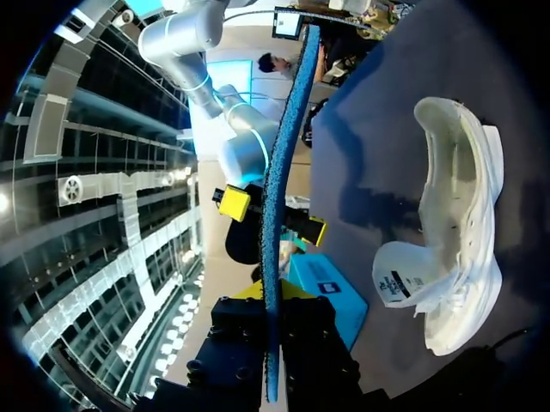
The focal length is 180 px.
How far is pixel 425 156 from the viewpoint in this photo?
210 millimetres

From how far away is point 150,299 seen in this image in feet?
13.38

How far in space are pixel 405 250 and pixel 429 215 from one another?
0.04 meters

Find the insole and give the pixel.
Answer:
(277, 198)

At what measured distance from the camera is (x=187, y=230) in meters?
6.42

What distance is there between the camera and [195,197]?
21.065ft

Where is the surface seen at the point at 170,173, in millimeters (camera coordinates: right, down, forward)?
(-3458, -1220, 5321)

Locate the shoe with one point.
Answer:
[455,249]

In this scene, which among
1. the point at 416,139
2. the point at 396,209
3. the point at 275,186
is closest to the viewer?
the point at 275,186

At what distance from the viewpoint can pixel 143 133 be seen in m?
4.09

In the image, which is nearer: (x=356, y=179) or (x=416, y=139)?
(x=416, y=139)

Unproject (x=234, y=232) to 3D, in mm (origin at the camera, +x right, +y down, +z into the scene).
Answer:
(-55, 31, 247)

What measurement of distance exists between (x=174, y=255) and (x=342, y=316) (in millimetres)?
6597

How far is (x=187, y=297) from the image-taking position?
204.98 inches

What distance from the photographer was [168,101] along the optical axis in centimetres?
440.3

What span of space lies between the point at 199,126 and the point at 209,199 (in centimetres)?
105.5

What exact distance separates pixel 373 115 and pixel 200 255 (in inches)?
292.40

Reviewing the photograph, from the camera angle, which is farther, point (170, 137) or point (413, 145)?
point (170, 137)

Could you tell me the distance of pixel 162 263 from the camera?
499.2 cm
